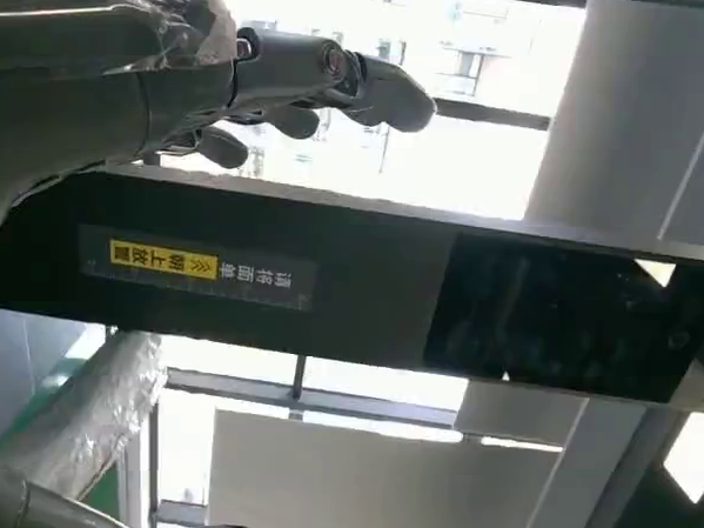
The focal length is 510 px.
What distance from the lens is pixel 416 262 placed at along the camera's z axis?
1.439ft

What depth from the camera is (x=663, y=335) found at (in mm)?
455

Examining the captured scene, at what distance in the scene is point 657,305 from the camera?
1.457 feet

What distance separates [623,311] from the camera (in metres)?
0.447

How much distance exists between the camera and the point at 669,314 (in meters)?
0.447

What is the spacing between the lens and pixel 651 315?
1.470ft

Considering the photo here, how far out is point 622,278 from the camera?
0.436 metres

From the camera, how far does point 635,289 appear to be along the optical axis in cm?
44.0

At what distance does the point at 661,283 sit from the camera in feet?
1.433
